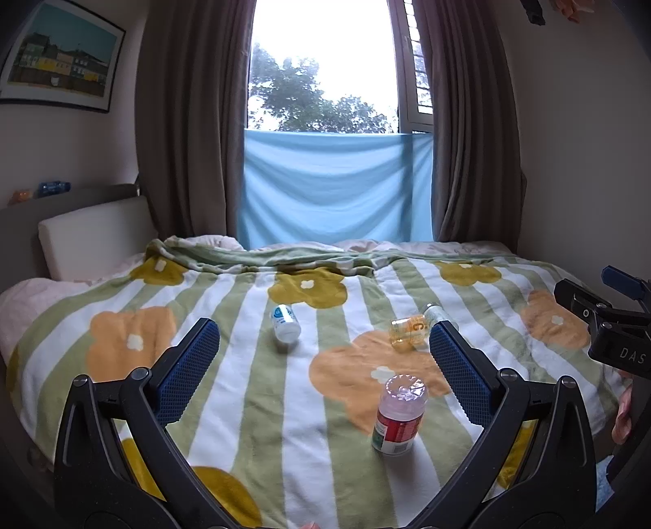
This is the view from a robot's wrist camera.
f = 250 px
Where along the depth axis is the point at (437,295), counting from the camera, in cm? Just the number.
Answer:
69.5
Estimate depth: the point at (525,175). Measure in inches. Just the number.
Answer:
40.1
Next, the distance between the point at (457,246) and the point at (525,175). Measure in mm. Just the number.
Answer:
595
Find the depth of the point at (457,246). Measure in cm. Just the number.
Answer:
119.4
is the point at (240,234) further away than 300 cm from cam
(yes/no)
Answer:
No
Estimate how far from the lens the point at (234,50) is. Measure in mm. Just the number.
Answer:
1009
